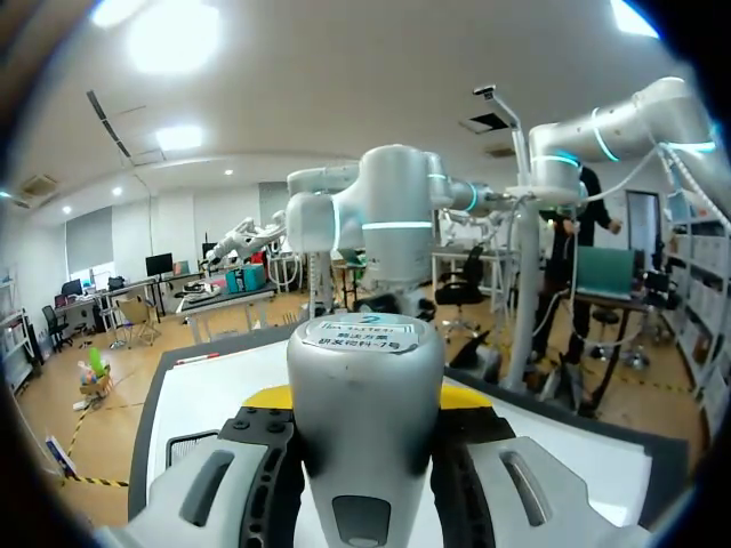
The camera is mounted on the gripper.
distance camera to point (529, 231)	0.83 meters
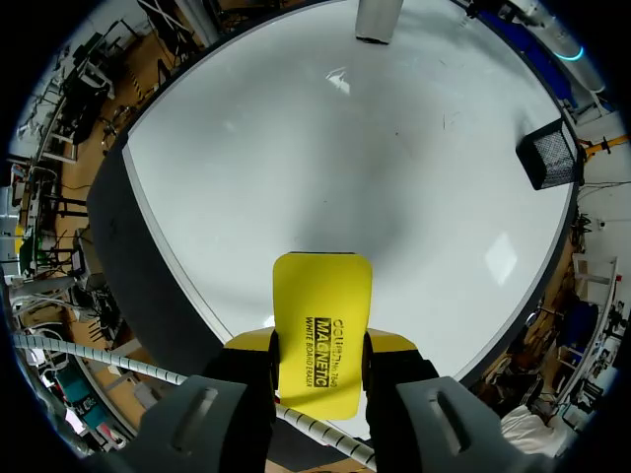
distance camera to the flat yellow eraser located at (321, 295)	0.10 meters
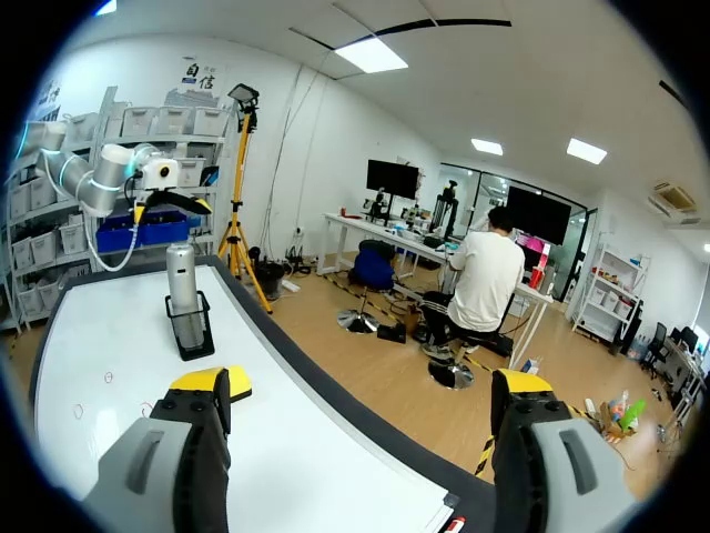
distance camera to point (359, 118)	3.07 meters
